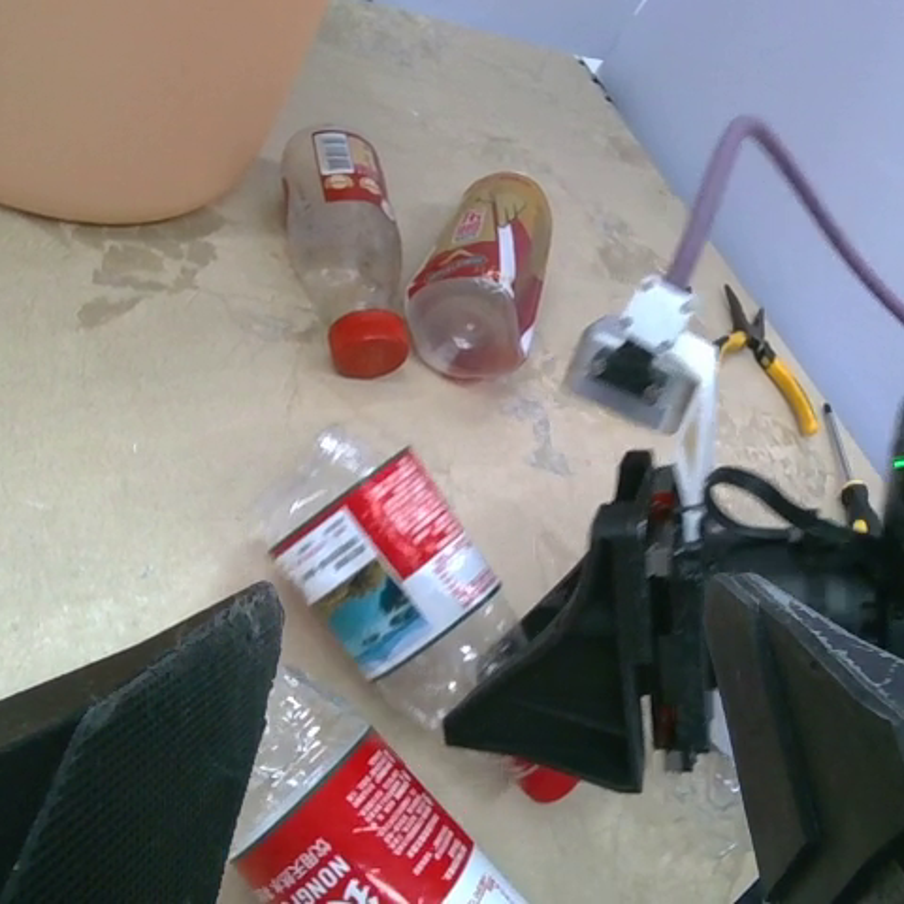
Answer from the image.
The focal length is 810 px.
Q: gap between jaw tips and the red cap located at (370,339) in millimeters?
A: 291
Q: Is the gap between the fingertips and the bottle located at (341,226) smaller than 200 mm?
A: No.
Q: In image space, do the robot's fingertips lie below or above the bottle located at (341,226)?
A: Below.
